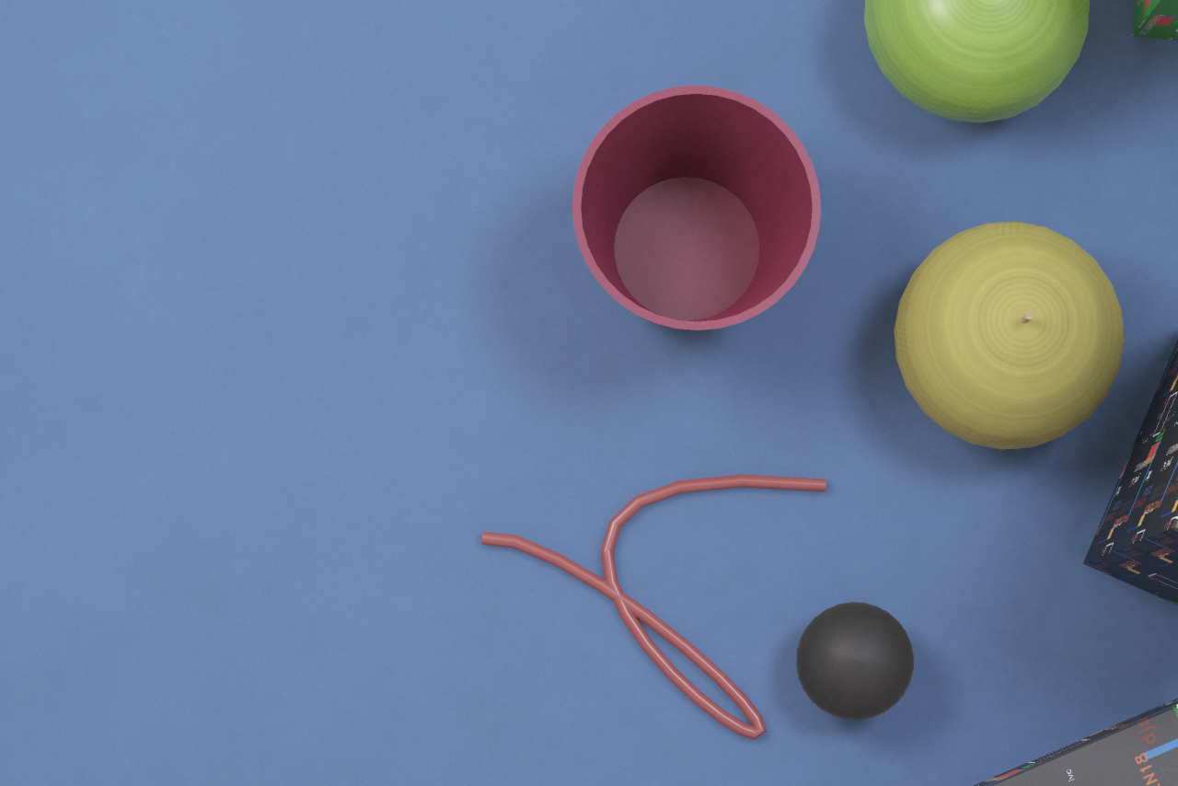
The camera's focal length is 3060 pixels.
To grasp the ball, the gripper must open about 4.2 cm.
The image puts the ball at a depth of 109.3 cm.
The cup lies at roughly 115.2 cm from the camera.
The estimated distance from the ball located at x=855, y=661 to the cup located at x=696, y=207 is 18.4 cm.
